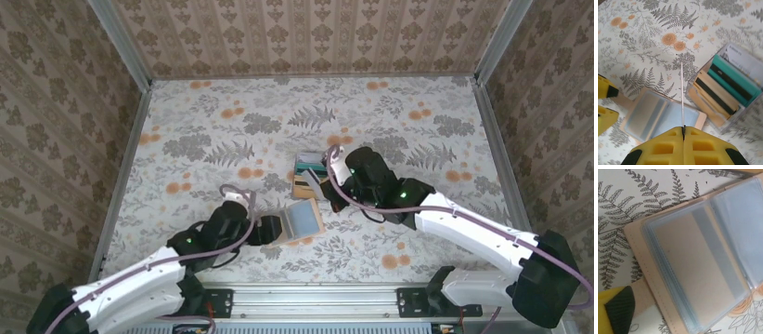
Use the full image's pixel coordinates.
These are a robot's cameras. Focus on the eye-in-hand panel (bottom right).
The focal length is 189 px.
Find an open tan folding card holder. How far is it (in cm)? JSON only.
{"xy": [709, 259], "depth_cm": 16.1}
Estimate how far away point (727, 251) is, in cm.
17.1
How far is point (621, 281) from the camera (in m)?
0.13
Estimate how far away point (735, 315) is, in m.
0.17
